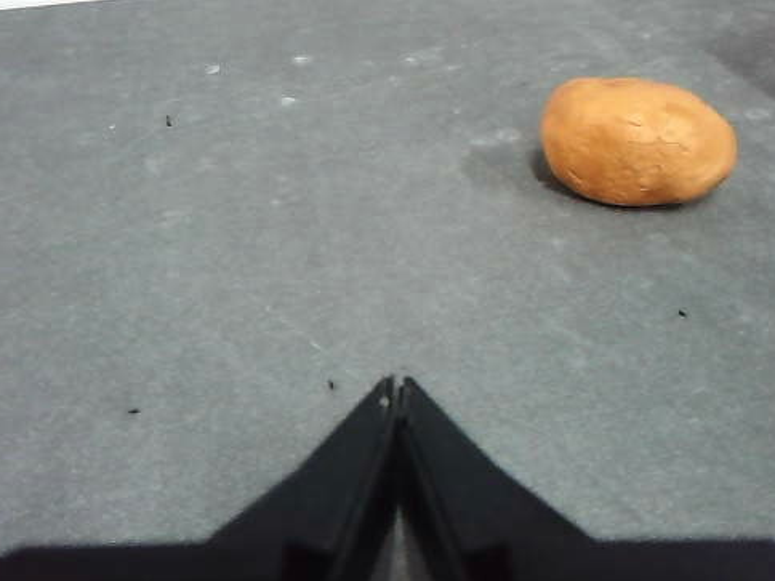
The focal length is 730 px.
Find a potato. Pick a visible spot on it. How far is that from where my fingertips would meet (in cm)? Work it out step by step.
Where the fingertips would meet: at (395, 402), depth ≈ 13.3 cm
Potato: at (638, 141), depth ≈ 33.8 cm
Ahead = object depth - fingertip depth = 33.8 - 13.3 = 20.5 cm
Right of the fingertips ≈ 11.2 cm
Down from the fingertips ≈ -8.0 cm
Total distance = sqrt(ahead^2 + right^2 + down^2) = sqrt(20.5^2 + 11.2^2 + (-8.0)^2) = 24.7 cm
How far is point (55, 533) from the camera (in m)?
0.23
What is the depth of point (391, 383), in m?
0.13
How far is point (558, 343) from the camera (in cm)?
28.8
